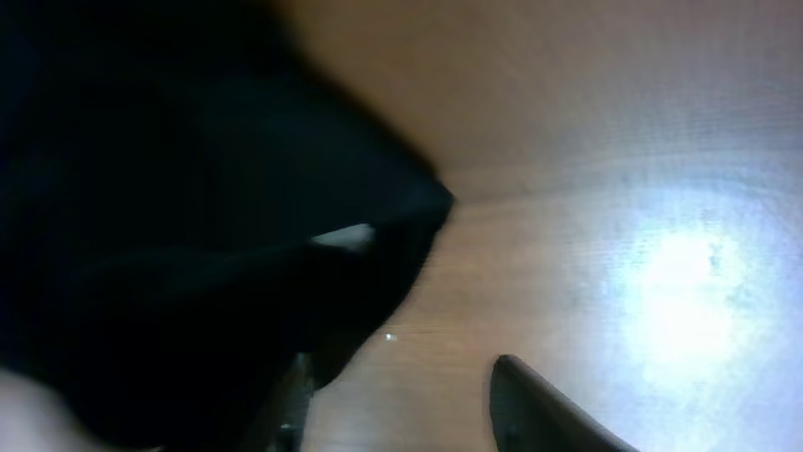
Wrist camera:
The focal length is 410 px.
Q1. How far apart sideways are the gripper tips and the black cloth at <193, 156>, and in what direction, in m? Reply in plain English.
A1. The left-right offset of the black cloth at <193, 156> with respect to the end effector is 0.100 meters left.

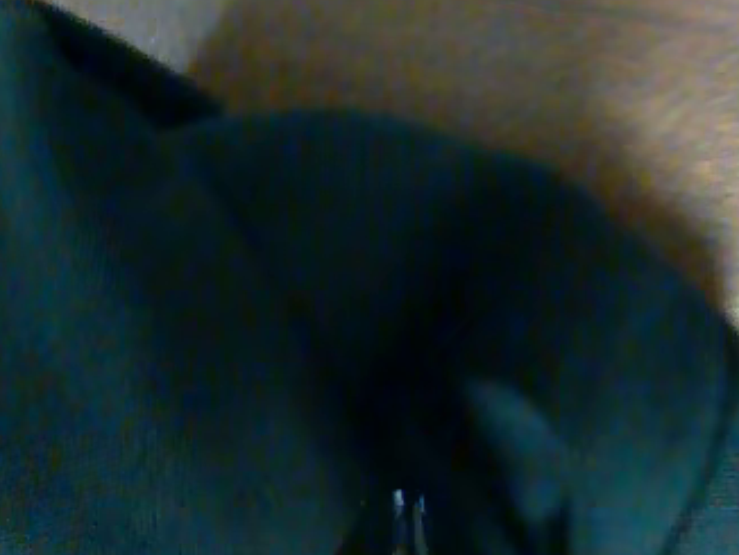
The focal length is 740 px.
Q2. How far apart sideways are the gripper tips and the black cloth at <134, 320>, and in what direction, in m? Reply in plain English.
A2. The left-right offset of the black cloth at <134, 320> with respect to the end effector is 0.041 meters left.

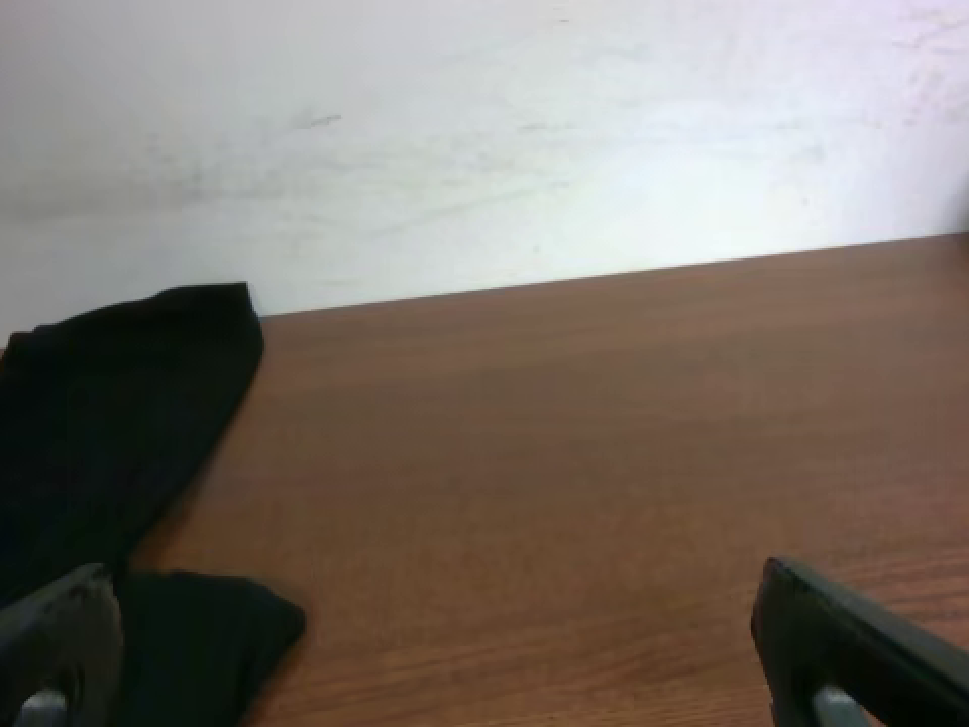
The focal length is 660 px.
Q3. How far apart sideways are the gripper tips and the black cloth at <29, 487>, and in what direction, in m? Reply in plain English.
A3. The left-right offset of the black cloth at <29, 487> with respect to the end effector is 0.254 meters left.

